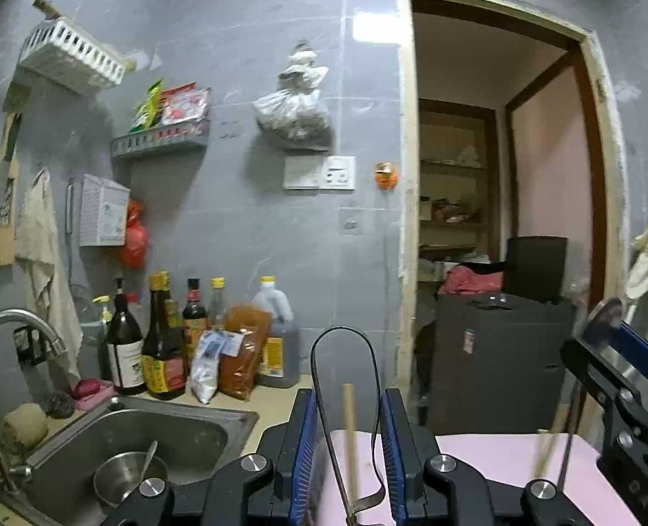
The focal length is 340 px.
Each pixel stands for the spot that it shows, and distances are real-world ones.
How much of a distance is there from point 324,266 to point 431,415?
1.240 m

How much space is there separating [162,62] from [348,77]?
1.912 ft

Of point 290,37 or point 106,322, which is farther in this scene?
point 290,37

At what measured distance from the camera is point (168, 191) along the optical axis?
2.757 feet

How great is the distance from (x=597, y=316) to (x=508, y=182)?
209.6cm

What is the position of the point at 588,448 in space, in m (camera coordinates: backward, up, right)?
(-0.392, -0.313, 0.476)

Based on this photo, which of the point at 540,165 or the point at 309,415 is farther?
the point at 540,165

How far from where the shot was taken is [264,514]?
0.192 feet

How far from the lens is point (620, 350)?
138 millimetres

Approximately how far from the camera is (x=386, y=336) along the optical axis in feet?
2.691

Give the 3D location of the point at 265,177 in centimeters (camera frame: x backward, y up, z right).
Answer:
(-81.9, 21.8, -14.6)

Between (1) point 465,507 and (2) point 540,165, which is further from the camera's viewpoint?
(2) point 540,165

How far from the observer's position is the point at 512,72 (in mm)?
1647

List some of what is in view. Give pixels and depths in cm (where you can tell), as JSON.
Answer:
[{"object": "steel sink", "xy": [178, 431], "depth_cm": 57.2}, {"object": "metal bowl", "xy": [129, 483]}, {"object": "doorway", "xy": [497, 217], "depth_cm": 193.2}, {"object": "wooden chopstick", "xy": [351, 469]}, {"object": "pink table", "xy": [517, 463], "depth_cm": 38.8}]

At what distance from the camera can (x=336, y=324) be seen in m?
0.821

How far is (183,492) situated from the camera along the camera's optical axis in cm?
6.5

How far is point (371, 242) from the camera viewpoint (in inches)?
32.01

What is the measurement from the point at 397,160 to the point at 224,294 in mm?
550
